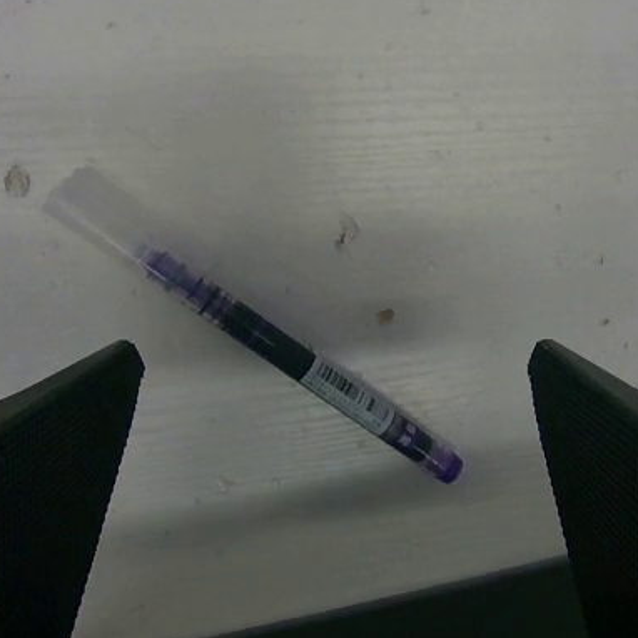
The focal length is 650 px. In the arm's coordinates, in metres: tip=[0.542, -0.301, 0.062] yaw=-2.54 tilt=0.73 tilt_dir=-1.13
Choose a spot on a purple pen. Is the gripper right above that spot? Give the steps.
Purple pen: pixel (82, 202)
Spot straight below the gripper: (311, 341)
Offset right in the picture ≈ -0.062 m
Offset up in the picture ≈ 0.040 m
Picture right, in the arm's axes = (cos(yaw), sin(yaw)) = (cos(-2.54), sin(-2.54)) = (-0.824, -0.566)
Picture up, in the arm's axes = (-sin(yaw), cos(yaw)) = (0.566, -0.824)
Move = offset right · picture right + offset up · picture up = -0.062 · (-0.824, -0.566) + 0.040 · (0.566, -0.824) = (0.074, 0.002) m
Goal = tip + move = (0.542, -0.301) + (0.074, 0.002) = (0.616, -0.299) m
Distance to move = √(0.074² + 0.002²) = 0.074 m
Lined up (within 0.02 m)? 0.074 ≥ 0.02, so no
